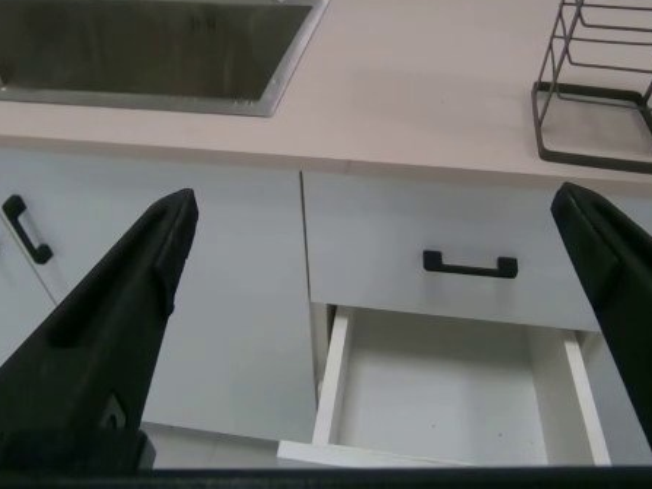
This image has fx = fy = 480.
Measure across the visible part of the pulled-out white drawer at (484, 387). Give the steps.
Physical size ~ 31.6 cm
Edge pixels: (323, 387), (588, 387)
Size in pixels = 588 - 323 = 265 px
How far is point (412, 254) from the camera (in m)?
0.524
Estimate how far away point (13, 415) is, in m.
0.066
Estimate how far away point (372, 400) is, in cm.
68.2
